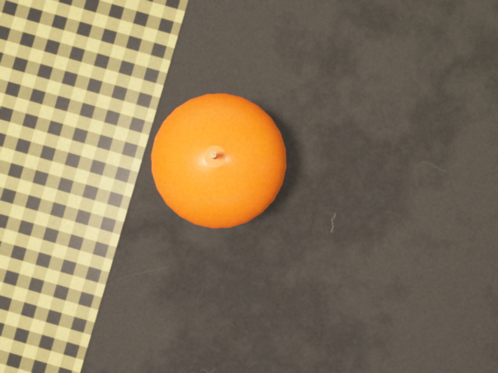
measured depth of the spot at (x=191, y=85) ... 259 mm
depth of the spot at (x=413, y=246) ... 257 mm
the spot at (x=244, y=135) distance from lens ... 203 mm
